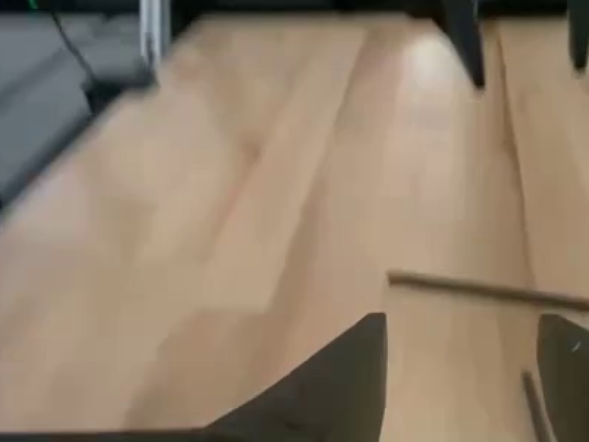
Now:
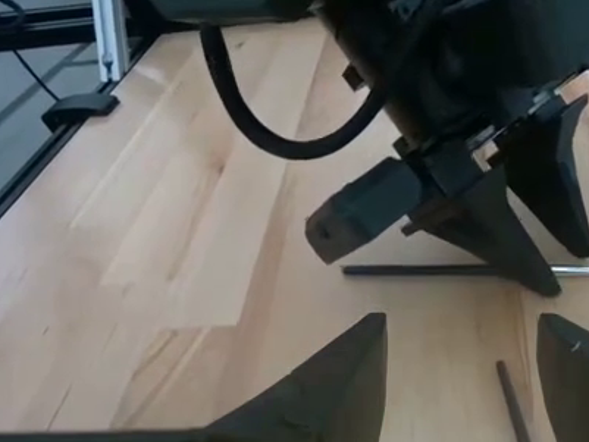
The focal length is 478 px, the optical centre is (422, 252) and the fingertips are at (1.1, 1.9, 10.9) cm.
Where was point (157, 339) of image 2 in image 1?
[188, 318]
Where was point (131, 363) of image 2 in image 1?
[160, 338]
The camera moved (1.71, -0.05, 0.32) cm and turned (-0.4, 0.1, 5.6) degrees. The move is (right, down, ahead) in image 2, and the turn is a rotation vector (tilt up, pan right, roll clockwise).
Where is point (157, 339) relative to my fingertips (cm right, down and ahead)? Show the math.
Same point in image 1: (188, 318)
Lens distortion: small
Corrected for the turn = (188, 318) rotated by (0.4, -0.1, -5.6) degrees = (195, 337)
Parallax in x = 195 − 157 = 38 px
Pixels from centre = 195 − 422 = -227 px
Depth = (focal length × move right − pixels from centre × move ahead) ÷ parallax = (478 × 1.71 − (-227) × 0.32) ÷ 38 = (817.38 − (-72.64)) ÷ 38 = 890.02 ÷ 38 = 23.4 cm
Right of the camera = (x − centre x) × depth ÷ focal length = (157 − 422) × 23.4 ÷ 478 = -13.0 cm
Down from the camera = (y − centre y) × depth ÷ focal length = (339 − 252) × 23.4 ÷ 478 = 4.3 cm
Offset = (right, down, depth) − fingertips = (-13.0, 4.3, 23.4) − (1.1, 1.9, 10.9) = (-14.1, 2.4, 12.5) cm
Would closing now pinch that exact spot? no
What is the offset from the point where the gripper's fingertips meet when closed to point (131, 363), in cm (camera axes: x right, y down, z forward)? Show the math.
Same point in image 1: (160, 338)
Lens distortion: small
Corrected for the turn = (160, 338) rotated by (0.4, -0.1, -5.6) degrees = (169, 360)
Parallax in x = 169 − 131 = 38 px
Pixels from centre = 169 − 422 = -253 px
Depth = (focal length × move right − pixels from centre × move ahead) ÷ parallax = (478 × 1.71 − (-253) × 0.32) ÷ 38 = (817.38 − (-80.96)) ÷ 38 = 898.34 ÷ 38 = 23.6 cm
Right of the camera = (x − centre x) × depth ÷ focal length = (131 − 422) × 23.6 ÷ 478 = -14.4 cm
Down from the camera = (y − centre y) × depth ÷ focal length = (363 − 252) × 23.6 ÷ 478 = 5.5 cm
Offset = (right, down, depth) − fingertips = (-14.4, 5.5, 23.6) − (1.1, 1.9, 10.9) = (-15.5, 3.6, 12.7) cm
Would closing now pinch that exact spot? no
